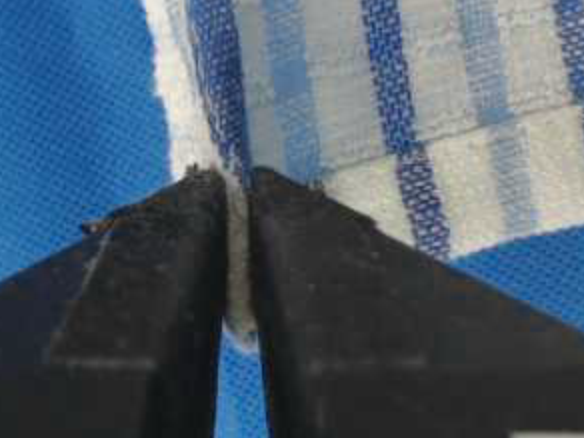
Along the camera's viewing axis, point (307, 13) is 19.6 cm out.
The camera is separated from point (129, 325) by 9.6 cm.
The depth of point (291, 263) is 11.4 cm.
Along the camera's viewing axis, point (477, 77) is 19.9 cm out.
